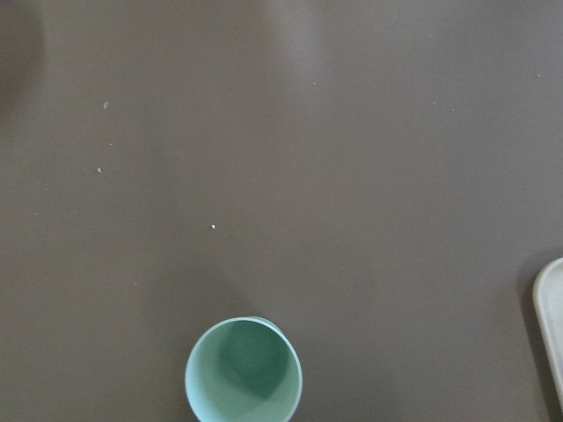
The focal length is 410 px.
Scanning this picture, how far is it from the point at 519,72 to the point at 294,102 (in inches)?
8.22

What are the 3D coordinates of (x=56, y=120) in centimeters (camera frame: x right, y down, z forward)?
(-20.3, -8.4, 36.8)

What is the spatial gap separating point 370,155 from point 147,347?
10.04 inches

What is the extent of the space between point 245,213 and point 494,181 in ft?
0.728

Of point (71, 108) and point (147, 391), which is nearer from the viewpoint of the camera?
point (147, 391)

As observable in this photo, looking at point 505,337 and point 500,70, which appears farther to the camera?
point 500,70

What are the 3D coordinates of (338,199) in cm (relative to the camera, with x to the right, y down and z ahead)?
(5.0, -1.3, 36.0)

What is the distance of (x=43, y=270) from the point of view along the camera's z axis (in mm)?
354

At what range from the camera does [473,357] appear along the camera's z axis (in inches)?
13.58

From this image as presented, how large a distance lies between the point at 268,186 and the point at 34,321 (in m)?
0.231

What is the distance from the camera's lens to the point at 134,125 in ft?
1.207

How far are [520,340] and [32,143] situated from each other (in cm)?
45.9

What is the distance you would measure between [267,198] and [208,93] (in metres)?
0.110

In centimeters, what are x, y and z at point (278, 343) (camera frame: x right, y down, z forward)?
(-0.3, 10.9, 34.2)

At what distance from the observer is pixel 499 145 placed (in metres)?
0.366

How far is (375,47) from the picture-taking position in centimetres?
37.6

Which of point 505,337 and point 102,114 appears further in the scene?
point 102,114

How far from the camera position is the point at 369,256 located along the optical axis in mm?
355

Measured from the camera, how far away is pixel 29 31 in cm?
37.8

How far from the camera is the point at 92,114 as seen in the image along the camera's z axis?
0.369m

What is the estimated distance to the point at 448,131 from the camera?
1.205ft
